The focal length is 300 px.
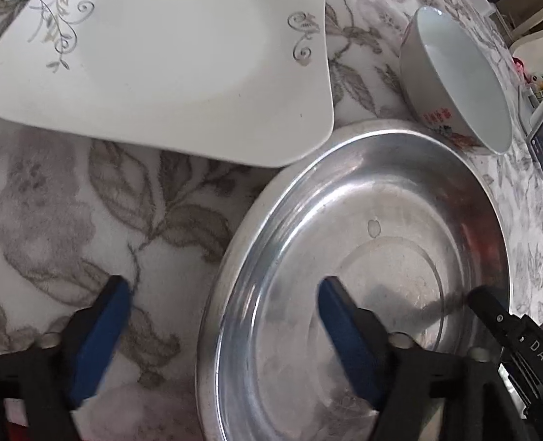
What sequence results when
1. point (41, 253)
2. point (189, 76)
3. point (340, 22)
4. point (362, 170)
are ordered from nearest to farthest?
point (41, 253)
point (189, 76)
point (362, 170)
point (340, 22)

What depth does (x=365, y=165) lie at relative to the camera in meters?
0.16

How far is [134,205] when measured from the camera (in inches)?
4.86

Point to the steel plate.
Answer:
(361, 296)

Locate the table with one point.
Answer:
[36, 218]

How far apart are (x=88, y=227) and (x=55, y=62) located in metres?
0.08

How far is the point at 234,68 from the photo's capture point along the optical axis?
14.2 centimetres

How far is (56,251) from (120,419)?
8.7cm

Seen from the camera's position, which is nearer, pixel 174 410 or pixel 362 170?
pixel 174 410

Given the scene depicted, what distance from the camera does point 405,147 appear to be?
15.4 centimetres

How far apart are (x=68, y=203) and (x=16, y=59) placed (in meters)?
0.08

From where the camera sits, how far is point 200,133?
117 millimetres

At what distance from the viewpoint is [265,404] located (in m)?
0.14

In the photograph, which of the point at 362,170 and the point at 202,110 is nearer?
the point at 202,110

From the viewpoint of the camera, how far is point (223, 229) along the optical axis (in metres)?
0.14

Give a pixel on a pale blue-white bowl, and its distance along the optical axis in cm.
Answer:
(458, 84), 19.3 cm

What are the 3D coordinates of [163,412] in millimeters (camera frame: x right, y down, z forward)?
(-47, 94, 117)

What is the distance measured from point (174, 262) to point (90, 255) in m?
0.04

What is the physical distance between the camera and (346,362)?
0.09m

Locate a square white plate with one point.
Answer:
(169, 44)

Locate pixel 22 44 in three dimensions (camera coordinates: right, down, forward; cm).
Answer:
(-11.5, -8.4, 8.8)
